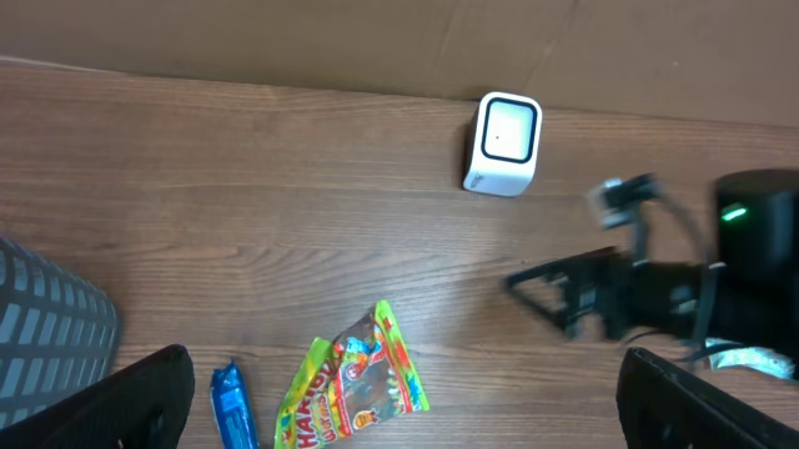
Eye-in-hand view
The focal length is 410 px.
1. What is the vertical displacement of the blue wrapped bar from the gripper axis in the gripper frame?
down 11.3 in
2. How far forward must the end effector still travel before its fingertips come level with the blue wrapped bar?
9.0 in
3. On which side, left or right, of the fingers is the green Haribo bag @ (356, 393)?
left
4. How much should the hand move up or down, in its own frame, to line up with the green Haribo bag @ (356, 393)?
down 11.4 in
